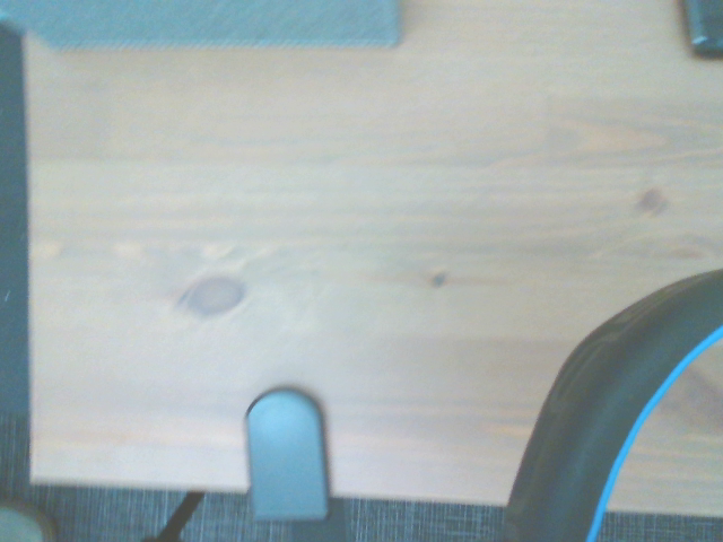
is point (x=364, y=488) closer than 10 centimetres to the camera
Nope
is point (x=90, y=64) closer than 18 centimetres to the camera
Nope
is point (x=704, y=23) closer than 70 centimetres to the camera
Yep
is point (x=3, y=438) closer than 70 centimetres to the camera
Nope
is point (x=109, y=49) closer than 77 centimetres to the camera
Yep
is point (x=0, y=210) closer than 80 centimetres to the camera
Yep
